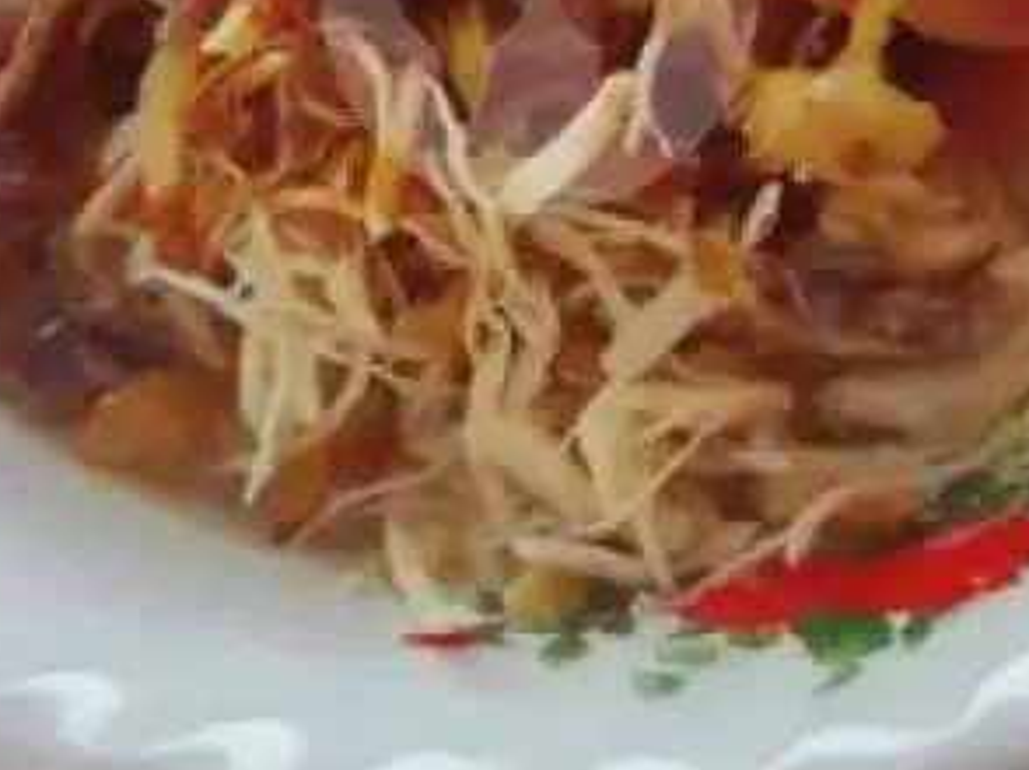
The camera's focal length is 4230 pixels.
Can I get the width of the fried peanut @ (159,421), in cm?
0.9
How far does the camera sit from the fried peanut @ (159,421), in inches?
15.4
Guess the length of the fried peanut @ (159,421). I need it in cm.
1.5
